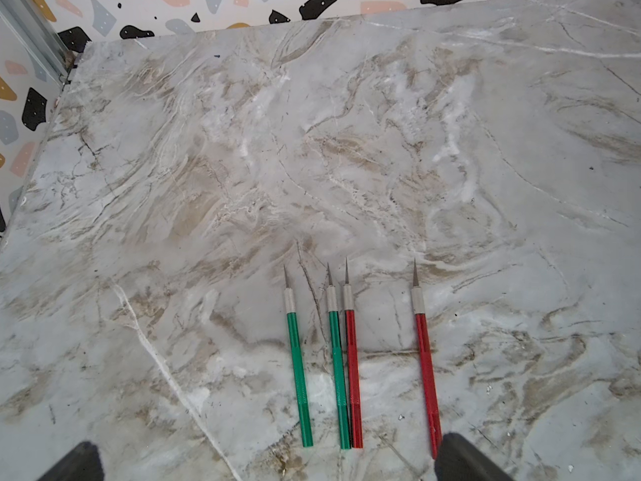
Operator: From where this photo was taken, how far away is the spot at pixel (455, 47)?
A: 0.57 meters
B: 0.40 meters
Robot: B
Operator: From where this photo was taken, how far away is the spot at pixel (135, 341)?
A: 0.27 meters
B: 0.53 meters
Robot: A
Operator: From where this photo was taken, how far away is the spot at pixel (188, 352)?
A: 0.27 meters
B: 0.13 meters
Robot: A
Operator: From where this photo was taken, how far away is the spot at pixel (293, 286)?
A: 0.29 meters
B: 0.16 meters
Robot: A
Operator: From where this photo was taken, how far away is the spot at pixel (173, 288)?
A: 0.60 meters
B: 0.29 meters
Robot: B
Operator: From where this photo was taken, how far away is the spot at pixel (122, 114)?
A: 0.39 meters
B: 0.11 meters
C: 0.20 meters
Robot: A
